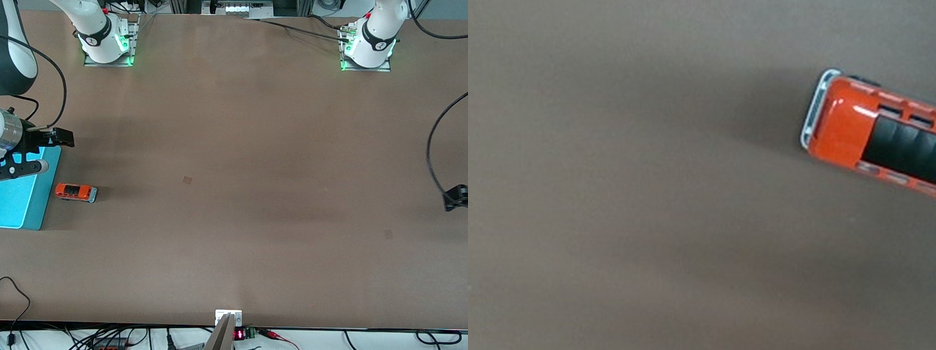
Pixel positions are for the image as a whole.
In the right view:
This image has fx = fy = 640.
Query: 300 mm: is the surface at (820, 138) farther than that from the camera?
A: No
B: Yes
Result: B
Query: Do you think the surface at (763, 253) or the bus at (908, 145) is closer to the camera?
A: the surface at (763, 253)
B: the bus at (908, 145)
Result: B
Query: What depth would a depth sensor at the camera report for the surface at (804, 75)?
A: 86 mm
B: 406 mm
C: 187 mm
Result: B
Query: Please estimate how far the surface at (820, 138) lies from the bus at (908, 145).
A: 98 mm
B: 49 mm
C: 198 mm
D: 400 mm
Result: B
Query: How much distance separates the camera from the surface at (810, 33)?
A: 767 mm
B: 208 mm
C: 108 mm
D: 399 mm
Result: D
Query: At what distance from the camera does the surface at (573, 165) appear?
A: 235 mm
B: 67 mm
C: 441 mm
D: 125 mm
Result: C
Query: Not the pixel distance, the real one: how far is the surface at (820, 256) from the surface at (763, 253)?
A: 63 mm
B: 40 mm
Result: B
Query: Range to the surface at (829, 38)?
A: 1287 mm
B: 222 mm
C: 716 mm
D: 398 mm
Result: D
